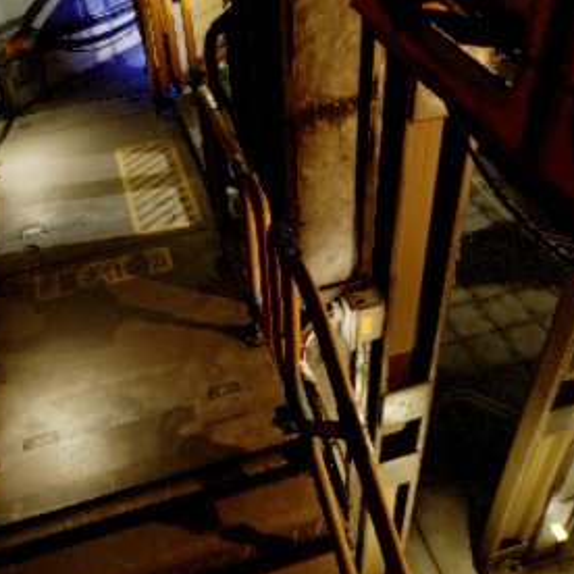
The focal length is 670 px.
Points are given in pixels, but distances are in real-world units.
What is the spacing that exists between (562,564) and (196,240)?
7.29m

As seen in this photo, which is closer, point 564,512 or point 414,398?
point 414,398

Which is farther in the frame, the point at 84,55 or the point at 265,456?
the point at 84,55

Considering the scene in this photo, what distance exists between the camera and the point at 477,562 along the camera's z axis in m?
9.23

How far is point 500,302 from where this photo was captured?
12.7 m

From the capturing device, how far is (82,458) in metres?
3.77

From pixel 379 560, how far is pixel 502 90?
727 centimetres

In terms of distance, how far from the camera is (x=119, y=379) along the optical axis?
4146mm

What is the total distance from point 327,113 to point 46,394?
239cm

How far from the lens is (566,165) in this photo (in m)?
1.71

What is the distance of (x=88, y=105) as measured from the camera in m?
6.60

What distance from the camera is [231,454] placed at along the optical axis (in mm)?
3775

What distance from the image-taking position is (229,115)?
19.3 feet

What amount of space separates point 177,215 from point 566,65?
13.1 ft

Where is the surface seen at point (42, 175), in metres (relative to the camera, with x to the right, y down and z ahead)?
(-2.20, -1.01, 5.73)

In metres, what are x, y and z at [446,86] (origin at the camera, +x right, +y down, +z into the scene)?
(0.51, -0.66, 2.15)

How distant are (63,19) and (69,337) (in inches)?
158

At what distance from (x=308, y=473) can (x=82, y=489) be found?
1271 millimetres

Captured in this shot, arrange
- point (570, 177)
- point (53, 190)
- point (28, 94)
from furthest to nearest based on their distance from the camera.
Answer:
point (28, 94) > point (53, 190) > point (570, 177)

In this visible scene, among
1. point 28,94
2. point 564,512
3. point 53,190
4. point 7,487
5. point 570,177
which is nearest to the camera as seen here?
point 570,177

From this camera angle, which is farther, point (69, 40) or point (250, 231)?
point (69, 40)

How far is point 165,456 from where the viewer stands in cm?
377

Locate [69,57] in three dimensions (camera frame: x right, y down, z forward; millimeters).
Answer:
(-2394, -2535, 6940)
